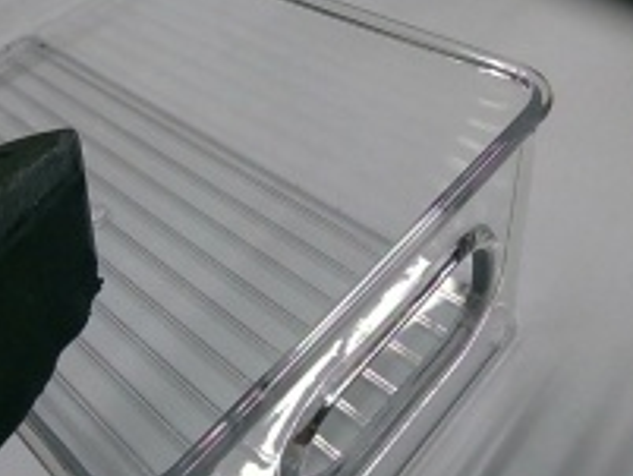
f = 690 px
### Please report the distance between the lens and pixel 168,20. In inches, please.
Roughly 11.7 in.

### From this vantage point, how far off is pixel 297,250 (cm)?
Roughly 19.9 cm.

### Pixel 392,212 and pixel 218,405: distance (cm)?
Roughly 7.4 cm.

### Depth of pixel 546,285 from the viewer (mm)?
Roughly 178 mm.

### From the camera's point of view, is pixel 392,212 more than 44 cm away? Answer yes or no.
No.

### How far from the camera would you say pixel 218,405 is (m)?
Roughly 0.171 m.

